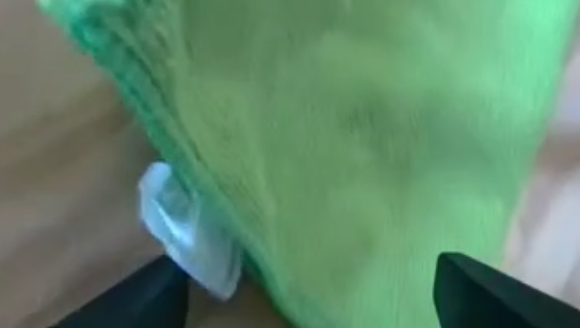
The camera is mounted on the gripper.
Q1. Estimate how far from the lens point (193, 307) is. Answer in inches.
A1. about 4.2 in

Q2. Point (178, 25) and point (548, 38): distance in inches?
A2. about 6.5 in

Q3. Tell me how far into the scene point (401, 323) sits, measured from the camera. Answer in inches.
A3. about 5.9 in

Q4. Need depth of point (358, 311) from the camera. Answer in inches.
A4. about 5.5 in

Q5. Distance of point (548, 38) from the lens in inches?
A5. about 8.6 in

